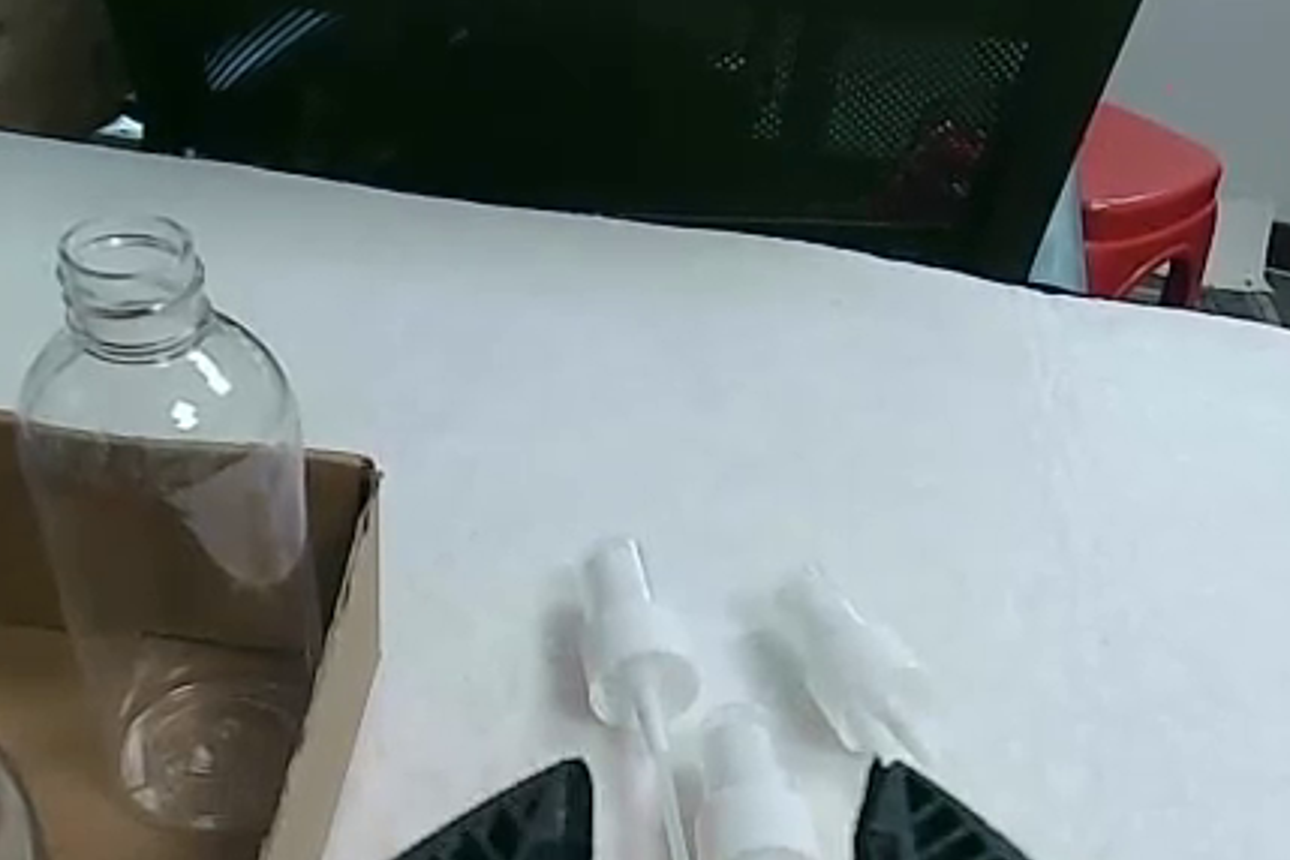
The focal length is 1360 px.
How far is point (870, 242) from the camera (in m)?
0.585
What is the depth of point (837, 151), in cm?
56.3
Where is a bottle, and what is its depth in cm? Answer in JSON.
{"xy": [160, 440], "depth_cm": 19.9}
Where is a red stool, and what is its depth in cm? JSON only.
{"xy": [1150, 181], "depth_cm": 97.8}
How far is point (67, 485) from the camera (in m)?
0.205
